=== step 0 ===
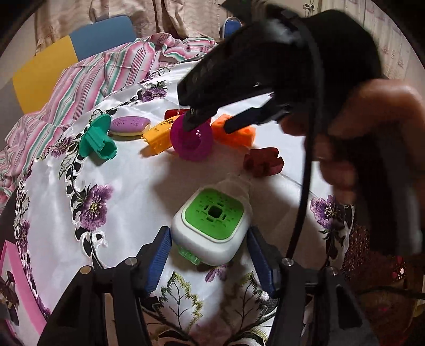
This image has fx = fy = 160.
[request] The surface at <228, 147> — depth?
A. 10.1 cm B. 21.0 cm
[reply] B. 21.0 cm
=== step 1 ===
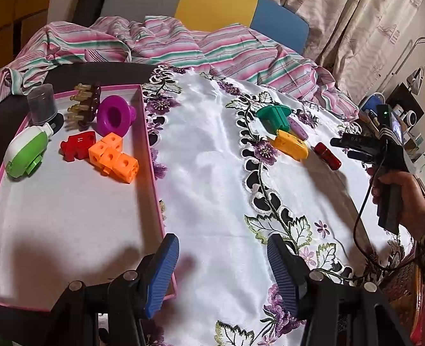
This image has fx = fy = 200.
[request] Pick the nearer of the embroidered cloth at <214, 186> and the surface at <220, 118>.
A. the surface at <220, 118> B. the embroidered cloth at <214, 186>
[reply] B. the embroidered cloth at <214, 186>
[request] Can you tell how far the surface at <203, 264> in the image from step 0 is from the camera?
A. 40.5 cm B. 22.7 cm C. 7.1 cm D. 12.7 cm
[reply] D. 12.7 cm
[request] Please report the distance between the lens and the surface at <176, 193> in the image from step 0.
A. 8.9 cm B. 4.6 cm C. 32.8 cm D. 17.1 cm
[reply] D. 17.1 cm
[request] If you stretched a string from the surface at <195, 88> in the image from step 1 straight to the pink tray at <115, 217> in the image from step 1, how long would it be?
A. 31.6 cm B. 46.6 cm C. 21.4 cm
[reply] A. 31.6 cm
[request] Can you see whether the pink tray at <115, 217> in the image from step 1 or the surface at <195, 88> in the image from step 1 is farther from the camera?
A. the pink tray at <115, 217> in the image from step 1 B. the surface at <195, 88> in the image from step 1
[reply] B. the surface at <195, 88> in the image from step 1
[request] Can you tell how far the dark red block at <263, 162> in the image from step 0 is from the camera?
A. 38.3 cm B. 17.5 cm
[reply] B. 17.5 cm
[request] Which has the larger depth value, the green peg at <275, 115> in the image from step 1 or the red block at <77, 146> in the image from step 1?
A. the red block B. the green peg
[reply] B. the green peg
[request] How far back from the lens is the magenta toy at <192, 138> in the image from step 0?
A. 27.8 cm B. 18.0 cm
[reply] B. 18.0 cm
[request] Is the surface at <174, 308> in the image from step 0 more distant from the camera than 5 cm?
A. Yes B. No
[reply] A. Yes
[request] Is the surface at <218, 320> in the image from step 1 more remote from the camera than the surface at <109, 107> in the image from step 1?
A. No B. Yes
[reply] A. No
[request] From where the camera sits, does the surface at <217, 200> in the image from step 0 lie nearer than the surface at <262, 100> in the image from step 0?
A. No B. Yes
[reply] B. Yes
